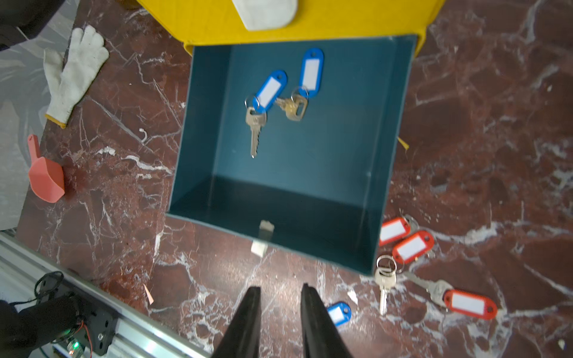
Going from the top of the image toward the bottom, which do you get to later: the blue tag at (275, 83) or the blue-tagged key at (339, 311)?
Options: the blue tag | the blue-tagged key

the blue-tagged key

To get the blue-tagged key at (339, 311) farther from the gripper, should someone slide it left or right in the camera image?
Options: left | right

right

